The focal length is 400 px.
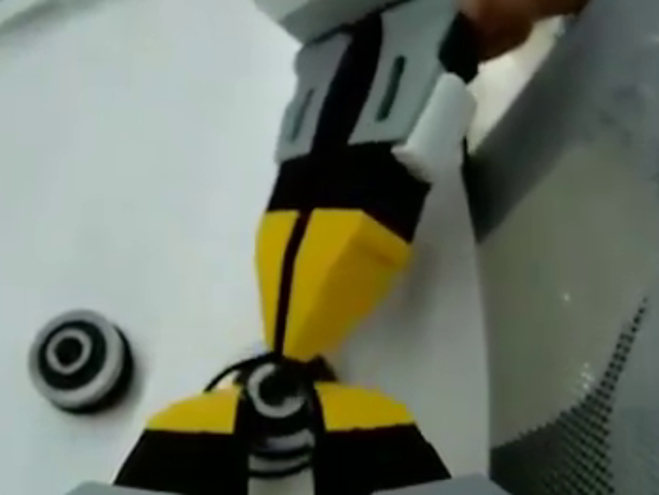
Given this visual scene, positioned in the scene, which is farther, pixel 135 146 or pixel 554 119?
pixel 135 146

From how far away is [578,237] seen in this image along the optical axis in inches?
7.02

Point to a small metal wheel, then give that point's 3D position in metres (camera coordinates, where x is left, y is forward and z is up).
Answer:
(274,390), at (0.017, 0.130, -0.049)

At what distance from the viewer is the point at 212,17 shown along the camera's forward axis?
0.408 m

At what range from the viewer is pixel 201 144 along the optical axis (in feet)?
0.788

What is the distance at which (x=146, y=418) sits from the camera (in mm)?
132

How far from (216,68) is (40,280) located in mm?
233

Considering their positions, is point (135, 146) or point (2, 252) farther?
point (135, 146)

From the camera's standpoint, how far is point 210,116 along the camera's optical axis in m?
0.262

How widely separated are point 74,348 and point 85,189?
0.397 feet

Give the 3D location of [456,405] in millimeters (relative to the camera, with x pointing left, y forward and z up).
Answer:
(-51, 145, -62)

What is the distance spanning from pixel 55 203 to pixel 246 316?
0.144 metres

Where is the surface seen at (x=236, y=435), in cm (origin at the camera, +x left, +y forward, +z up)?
(2.0, 8.6, -4.5)

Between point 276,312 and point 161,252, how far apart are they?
0.293 ft

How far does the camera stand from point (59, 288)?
6.45 inches

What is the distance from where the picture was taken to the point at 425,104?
0.353 ft

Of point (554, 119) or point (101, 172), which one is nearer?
point (554, 119)

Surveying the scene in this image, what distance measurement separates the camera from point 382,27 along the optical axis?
5.36 inches
